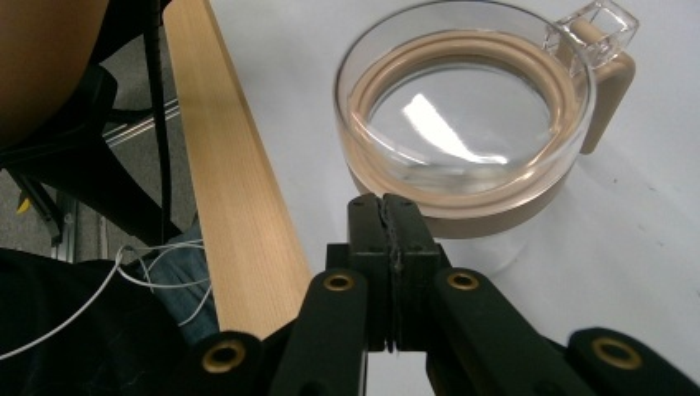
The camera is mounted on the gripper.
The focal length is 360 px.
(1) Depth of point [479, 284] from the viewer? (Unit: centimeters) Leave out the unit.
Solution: 6.8
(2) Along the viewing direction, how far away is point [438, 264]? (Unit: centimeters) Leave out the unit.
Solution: 7.4
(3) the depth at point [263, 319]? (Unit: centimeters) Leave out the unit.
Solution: 21.2
